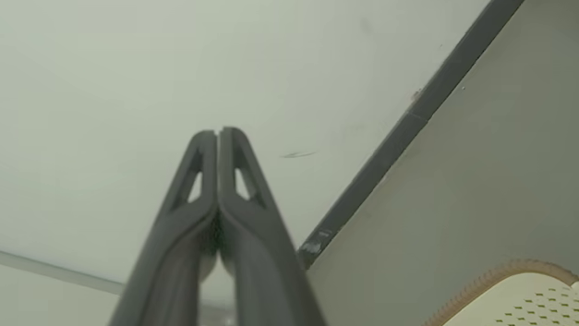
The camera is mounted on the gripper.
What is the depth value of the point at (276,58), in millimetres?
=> Estimated at 755 millimetres.
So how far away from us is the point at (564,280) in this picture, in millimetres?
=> I'd estimate 419 millimetres.
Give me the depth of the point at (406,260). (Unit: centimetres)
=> Maybe 81.7 centimetres.
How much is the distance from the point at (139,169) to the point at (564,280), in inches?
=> approx 26.3 inches
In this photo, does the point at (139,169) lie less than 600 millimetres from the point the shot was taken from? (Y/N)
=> N
